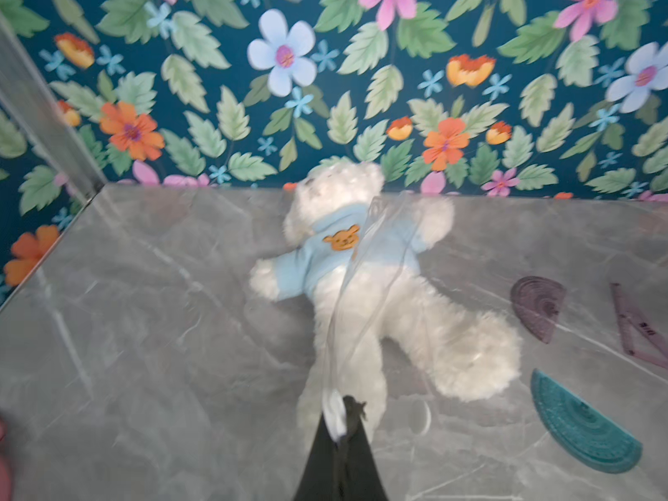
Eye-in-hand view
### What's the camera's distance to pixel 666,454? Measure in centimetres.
25.2cm

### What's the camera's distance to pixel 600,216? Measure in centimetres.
46.6cm

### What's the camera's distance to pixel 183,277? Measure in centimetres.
36.6cm

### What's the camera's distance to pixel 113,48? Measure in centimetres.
37.7cm

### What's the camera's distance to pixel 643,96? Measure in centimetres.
39.6cm

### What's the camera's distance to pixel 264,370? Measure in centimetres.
29.4cm

